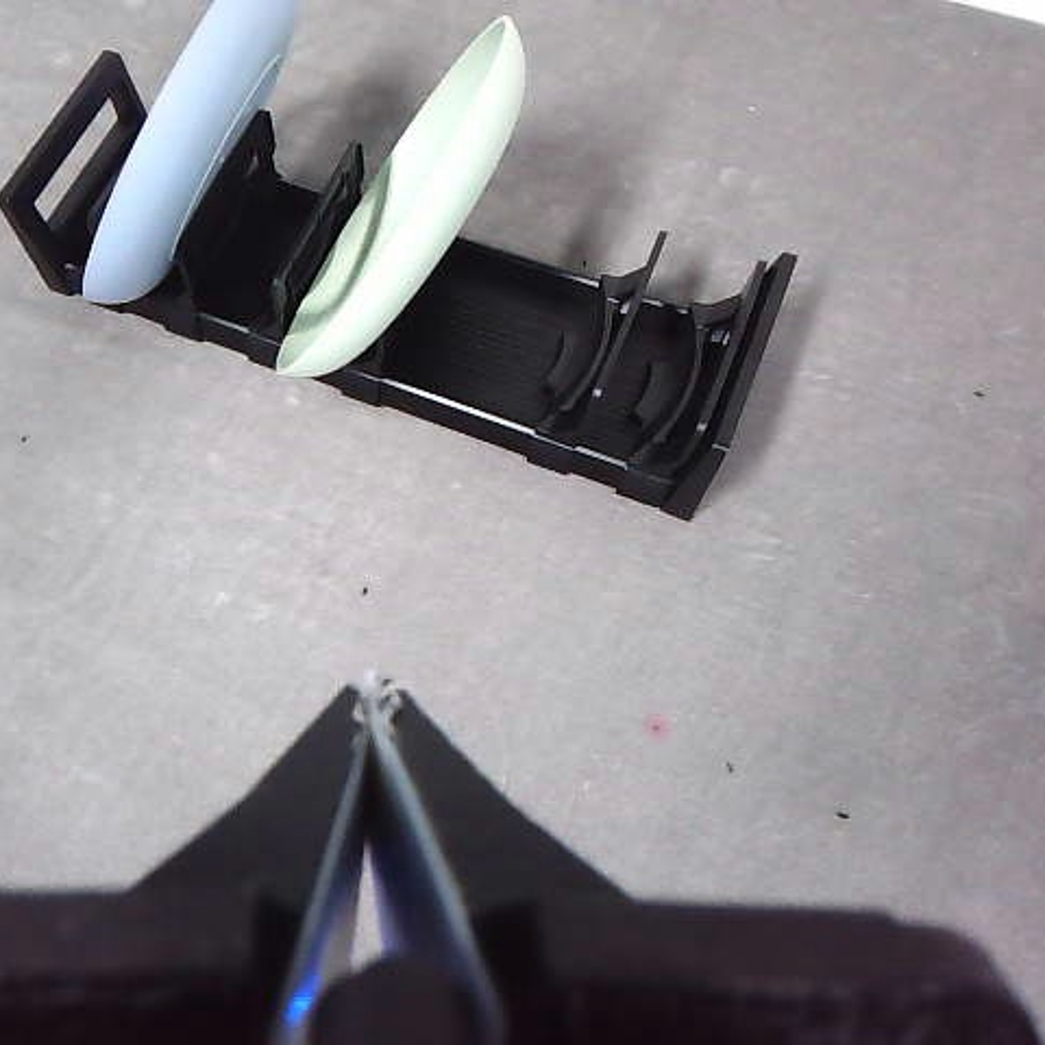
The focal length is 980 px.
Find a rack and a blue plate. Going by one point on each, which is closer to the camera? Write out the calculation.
Rack: pixel (538, 327), depth ≈ 56.1 cm
Blue plate: pixel (179, 153), depth ≈ 43.4 cm
Comparison: 43.4 < 56.1
Closer: blue plate
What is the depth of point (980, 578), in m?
0.50
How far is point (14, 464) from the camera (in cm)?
55.6
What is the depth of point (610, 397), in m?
0.54
